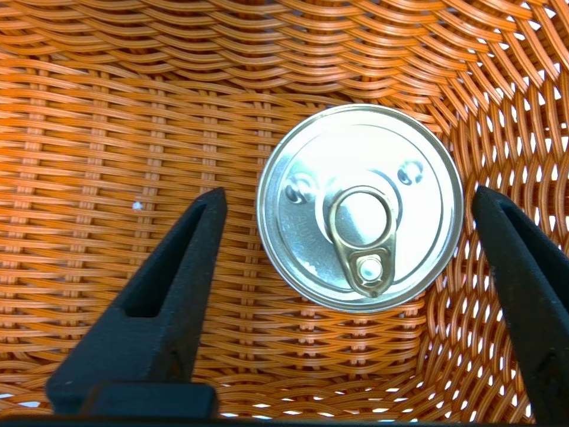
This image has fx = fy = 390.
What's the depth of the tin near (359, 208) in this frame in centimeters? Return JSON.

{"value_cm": 12.0}

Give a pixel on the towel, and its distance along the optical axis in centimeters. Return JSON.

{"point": null, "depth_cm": null}

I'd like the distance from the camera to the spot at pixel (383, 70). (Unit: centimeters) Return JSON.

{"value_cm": 14.7}

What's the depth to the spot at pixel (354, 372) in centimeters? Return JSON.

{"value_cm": 16.2}

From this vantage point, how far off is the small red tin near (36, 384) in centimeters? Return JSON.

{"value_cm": null}

